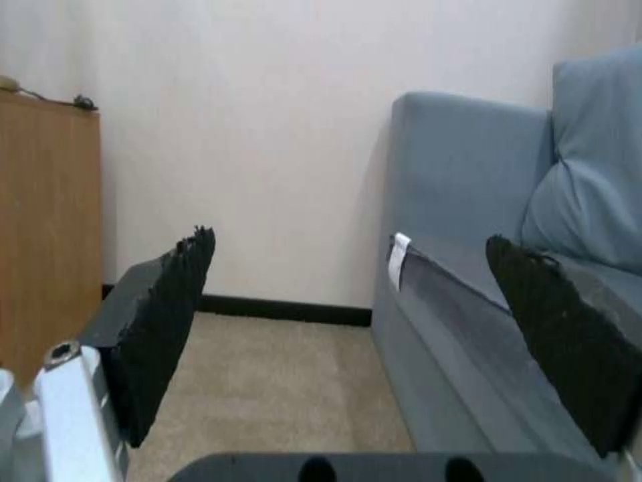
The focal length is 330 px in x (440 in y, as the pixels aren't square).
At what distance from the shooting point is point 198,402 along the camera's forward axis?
69.7 cm

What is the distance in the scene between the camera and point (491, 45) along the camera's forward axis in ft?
3.382

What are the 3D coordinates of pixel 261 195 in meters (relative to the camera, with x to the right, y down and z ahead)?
(-0.190, -0.111, 1.023)

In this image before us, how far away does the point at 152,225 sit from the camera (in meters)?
0.998

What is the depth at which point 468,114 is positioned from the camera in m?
0.896

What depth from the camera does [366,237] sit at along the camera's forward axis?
3.535 ft

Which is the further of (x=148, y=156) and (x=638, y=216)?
(x=148, y=156)

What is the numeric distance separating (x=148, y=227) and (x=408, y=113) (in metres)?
0.818

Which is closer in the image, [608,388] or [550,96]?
[608,388]

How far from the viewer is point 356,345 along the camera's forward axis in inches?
39.72

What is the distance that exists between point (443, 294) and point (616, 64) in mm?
680

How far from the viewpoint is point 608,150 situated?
74.4 cm

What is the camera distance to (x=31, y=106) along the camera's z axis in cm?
64.2

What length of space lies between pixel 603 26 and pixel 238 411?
1.407m

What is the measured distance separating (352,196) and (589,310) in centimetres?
98.1

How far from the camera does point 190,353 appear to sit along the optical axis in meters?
0.847

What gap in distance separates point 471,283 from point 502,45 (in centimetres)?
85.4

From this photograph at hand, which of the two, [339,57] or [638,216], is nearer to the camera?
[638,216]

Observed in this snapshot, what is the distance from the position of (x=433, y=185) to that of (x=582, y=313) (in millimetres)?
866

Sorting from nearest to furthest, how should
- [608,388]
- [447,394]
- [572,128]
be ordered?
[608,388], [447,394], [572,128]

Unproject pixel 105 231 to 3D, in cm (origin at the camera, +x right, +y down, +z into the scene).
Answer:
(-65.6, -2.4, 98.4)

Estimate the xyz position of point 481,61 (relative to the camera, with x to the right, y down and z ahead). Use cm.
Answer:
(51.0, -43.3, 103.5)

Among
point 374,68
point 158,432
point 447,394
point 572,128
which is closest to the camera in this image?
point 447,394
